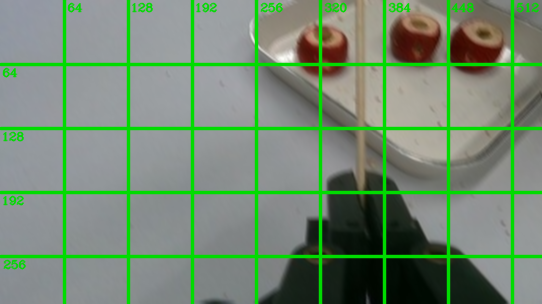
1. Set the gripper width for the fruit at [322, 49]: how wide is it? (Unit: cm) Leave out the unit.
2.8
